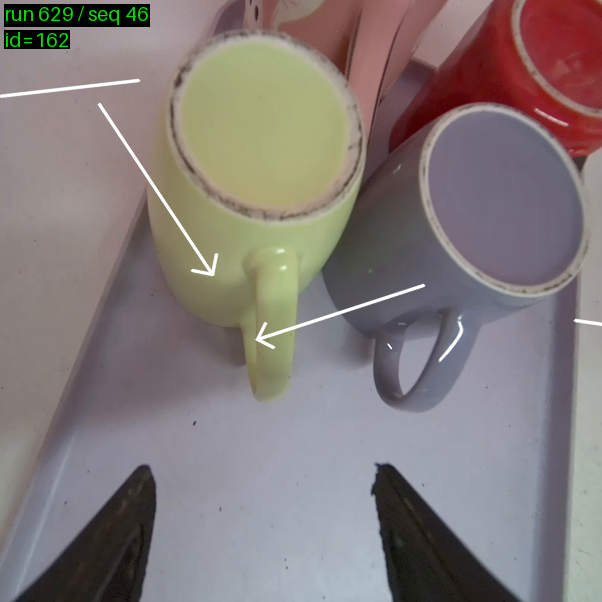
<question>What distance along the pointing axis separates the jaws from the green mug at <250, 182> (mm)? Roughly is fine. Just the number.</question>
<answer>32</answer>
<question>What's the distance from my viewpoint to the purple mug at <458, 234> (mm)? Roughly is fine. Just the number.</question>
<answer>120</answer>
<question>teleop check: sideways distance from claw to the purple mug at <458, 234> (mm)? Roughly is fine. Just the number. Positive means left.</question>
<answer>-70</answer>
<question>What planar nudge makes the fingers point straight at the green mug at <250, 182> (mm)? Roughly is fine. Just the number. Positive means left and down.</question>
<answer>+3, -73</answer>
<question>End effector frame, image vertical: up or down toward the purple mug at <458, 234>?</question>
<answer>up</answer>
